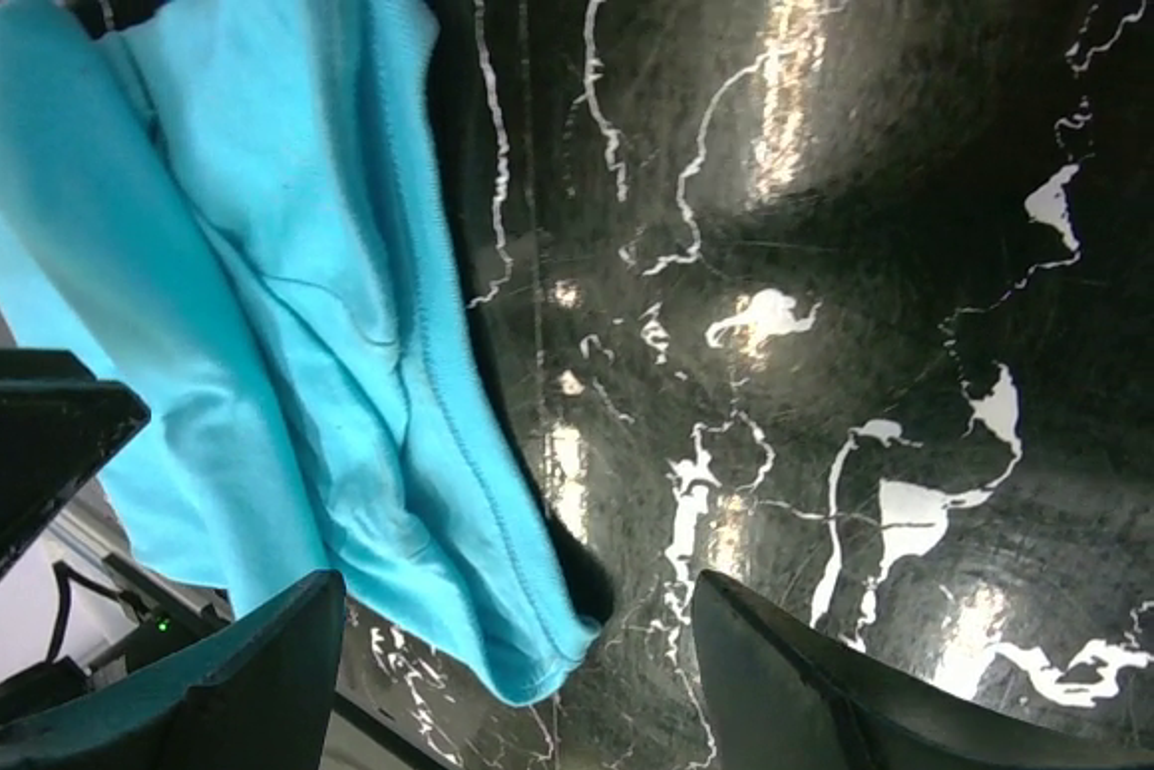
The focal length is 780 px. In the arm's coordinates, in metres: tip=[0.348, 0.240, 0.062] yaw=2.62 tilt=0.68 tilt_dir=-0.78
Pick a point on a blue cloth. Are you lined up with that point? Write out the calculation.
Blue cloth: at (195, 199)
Spot straight below the gripper: (660, 448)
Gap right in the picture ≈ -0.144 m
Gap up in the picture ≈ 0.032 m
Picture right, in the arm's axes = (cos(yaw), sin(yaw)) = (cos(2.62), sin(2.62)) = (-0.867, 0.498)
Picture up, in the arm's axes = (-sin(yaw), cos(yaw)) = (-0.498, -0.867)
Move = gap right × picture right + gap up × picture up = -0.144 × (-0.867, 0.498) + 0.032 × (-0.498, -0.867) = (0.109, -0.099) m
New position = tip + move = (0.348, 0.240) + (0.109, -0.099) = (0.457, 0.141) m
Distance to move = √(0.109² + (-0.099)²) = 0.147 m
Lined up (within 0.02 m)? 0.147 ≥ 0.02, so no
